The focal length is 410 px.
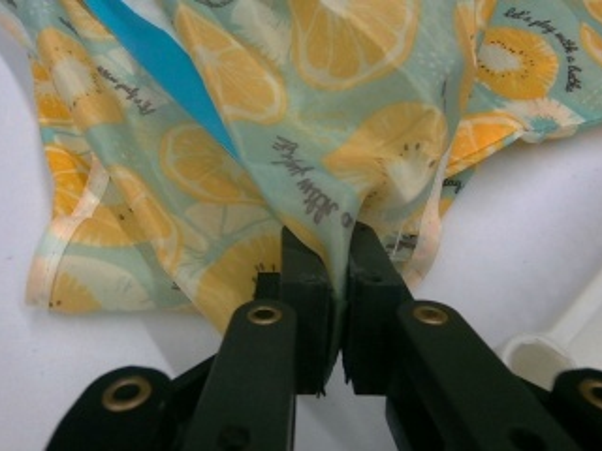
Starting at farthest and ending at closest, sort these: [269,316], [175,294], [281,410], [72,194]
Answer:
[72,194]
[175,294]
[269,316]
[281,410]

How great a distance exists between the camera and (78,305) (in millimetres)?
116

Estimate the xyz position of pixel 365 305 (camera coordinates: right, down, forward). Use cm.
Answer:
(1.2, 1.5, 7.6)

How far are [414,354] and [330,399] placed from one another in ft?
0.194

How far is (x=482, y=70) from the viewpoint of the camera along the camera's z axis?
160mm

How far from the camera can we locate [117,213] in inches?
4.43

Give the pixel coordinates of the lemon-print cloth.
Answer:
[343, 113]

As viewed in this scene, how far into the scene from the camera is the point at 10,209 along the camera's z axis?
0.444ft

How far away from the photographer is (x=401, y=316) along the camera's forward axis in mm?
71

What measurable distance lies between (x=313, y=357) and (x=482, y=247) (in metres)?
0.091

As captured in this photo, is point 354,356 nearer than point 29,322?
Yes

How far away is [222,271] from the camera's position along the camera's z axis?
10.1 centimetres

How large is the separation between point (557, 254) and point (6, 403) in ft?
0.581

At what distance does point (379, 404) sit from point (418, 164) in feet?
0.223

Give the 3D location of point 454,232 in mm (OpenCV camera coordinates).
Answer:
(54, 2, 146)

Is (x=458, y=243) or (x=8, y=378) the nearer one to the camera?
(x=8, y=378)

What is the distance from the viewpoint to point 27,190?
140 mm

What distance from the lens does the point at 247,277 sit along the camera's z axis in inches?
3.98
